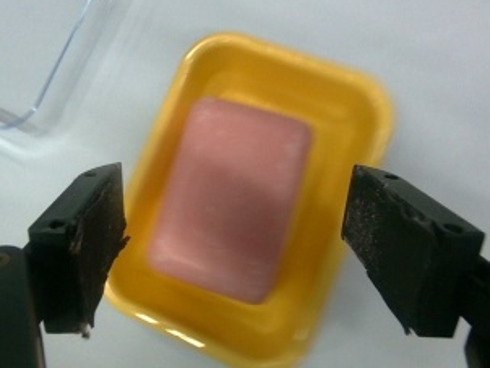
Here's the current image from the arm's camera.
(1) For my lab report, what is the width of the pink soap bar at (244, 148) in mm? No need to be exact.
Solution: 50 millimetres.
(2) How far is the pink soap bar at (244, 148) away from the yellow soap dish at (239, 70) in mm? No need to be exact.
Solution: 45 millimetres.
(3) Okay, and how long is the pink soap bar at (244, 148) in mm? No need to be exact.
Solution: 74 millimetres.
